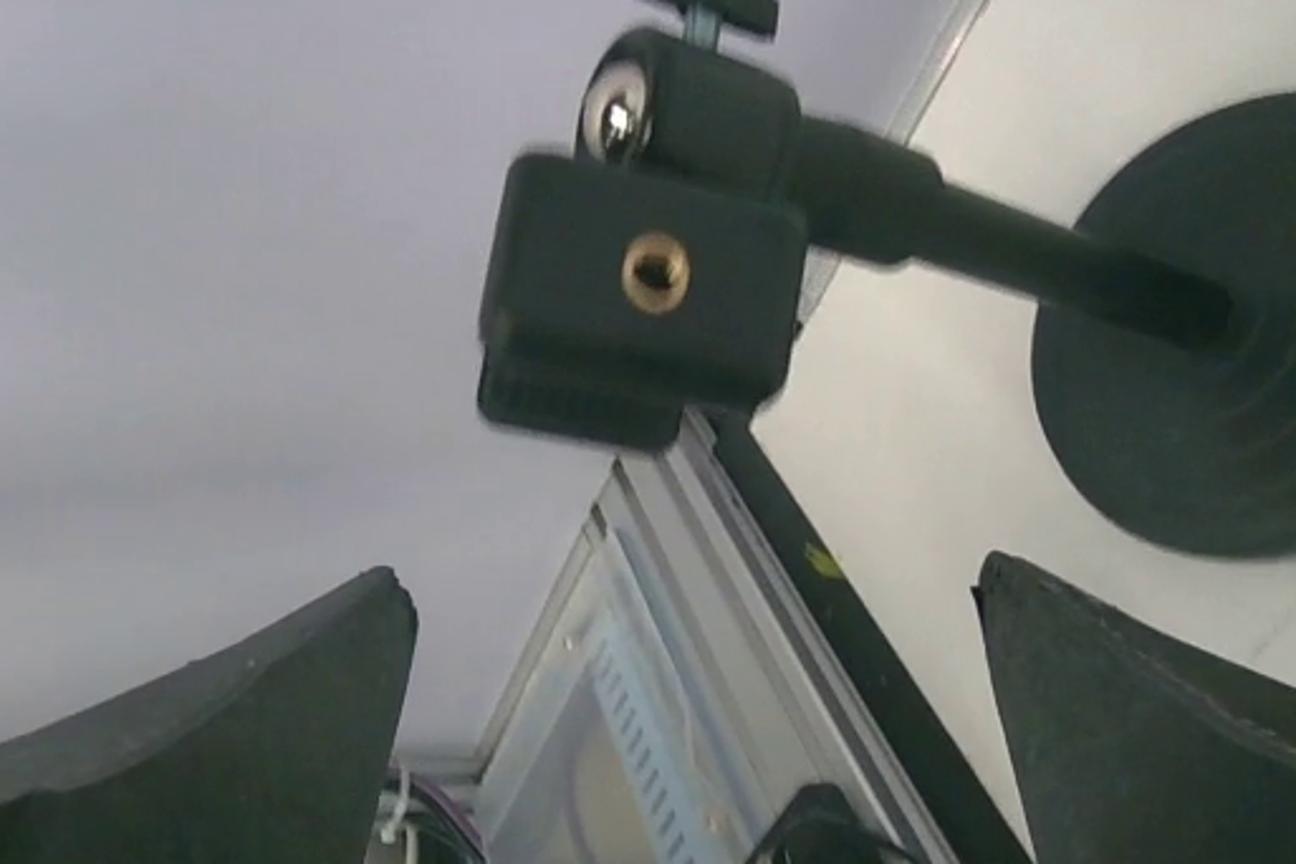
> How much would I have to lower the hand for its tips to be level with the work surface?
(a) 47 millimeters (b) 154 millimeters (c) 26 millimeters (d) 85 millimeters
(b) 154 millimeters
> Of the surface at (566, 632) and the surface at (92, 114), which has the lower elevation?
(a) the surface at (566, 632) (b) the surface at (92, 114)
(a) the surface at (566, 632)
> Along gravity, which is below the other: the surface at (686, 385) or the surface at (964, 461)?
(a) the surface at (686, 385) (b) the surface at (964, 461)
(b) the surface at (964, 461)
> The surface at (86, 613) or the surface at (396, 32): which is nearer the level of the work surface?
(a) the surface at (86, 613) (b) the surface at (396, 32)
(b) the surface at (396, 32)
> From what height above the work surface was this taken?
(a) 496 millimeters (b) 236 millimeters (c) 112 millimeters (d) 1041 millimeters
(b) 236 millimeters
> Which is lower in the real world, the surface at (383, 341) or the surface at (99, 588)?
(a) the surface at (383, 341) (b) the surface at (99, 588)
(a) the surface at (383, 341)
